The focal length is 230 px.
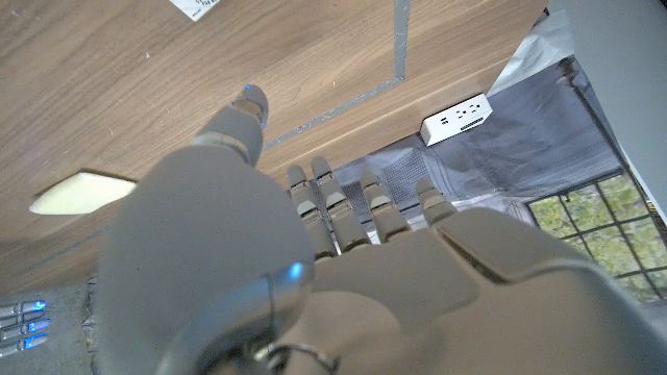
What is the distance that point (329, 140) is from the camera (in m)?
0.50

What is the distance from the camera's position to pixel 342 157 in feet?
2.00

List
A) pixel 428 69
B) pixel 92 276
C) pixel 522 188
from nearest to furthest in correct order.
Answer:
pixel 428 69
pixel 522 188
pixel 92 276

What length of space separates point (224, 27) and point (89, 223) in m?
0.51

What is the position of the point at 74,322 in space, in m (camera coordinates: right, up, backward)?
(-0.895, -0.419, -0.818)

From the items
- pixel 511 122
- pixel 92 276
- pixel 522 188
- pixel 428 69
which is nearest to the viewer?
pixel 428 69

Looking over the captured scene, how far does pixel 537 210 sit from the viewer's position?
48.8 cm

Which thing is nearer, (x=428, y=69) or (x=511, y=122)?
(x=428, y=69)

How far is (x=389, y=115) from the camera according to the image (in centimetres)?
48.4

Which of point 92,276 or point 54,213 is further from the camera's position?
point 92,276

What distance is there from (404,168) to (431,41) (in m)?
0.33

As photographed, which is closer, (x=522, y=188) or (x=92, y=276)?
(x=522, y=188)

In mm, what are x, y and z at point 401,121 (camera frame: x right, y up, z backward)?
(168, 151, -530)

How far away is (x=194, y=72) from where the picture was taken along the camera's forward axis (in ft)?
0.81

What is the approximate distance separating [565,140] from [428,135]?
0.911 feet

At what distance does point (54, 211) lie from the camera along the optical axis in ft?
1.18

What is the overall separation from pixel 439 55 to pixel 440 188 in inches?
12.07

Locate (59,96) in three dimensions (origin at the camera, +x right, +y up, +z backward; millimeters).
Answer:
(-257, 86, -223)

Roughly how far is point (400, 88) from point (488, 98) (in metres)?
0.34

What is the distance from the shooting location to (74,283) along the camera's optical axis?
0.84 meters

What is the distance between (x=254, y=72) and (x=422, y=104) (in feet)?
1.19

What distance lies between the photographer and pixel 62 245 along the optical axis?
0.52 metres

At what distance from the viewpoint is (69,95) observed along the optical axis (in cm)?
22.4
